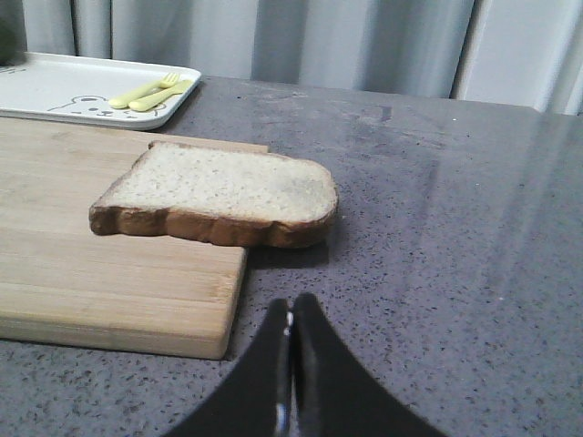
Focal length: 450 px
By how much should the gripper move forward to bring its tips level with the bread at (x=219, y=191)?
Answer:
roughly 168 mm
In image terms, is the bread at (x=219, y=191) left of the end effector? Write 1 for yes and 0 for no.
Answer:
1
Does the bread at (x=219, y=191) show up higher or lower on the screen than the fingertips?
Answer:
higher
